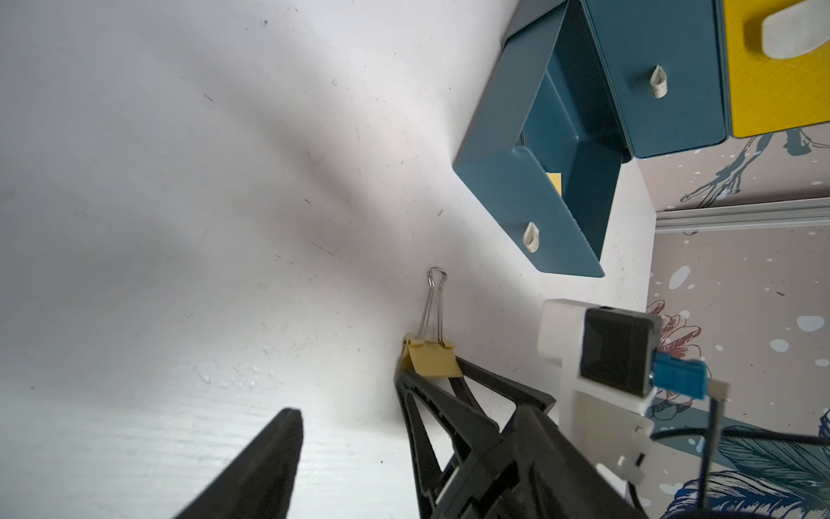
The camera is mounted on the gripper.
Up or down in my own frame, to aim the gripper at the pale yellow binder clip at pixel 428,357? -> It's down.
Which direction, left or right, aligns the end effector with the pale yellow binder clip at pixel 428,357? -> Right, no doubt.
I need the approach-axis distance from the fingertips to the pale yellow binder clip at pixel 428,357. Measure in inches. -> Estimated 3.9 inches.
